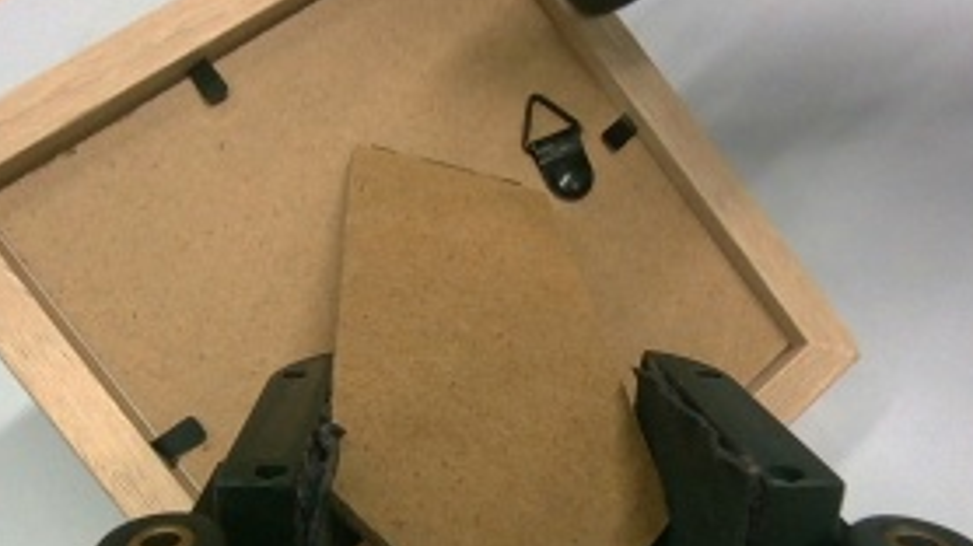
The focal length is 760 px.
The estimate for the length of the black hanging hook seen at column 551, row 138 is 1.8cm.
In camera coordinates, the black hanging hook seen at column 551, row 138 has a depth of 12.4cm.
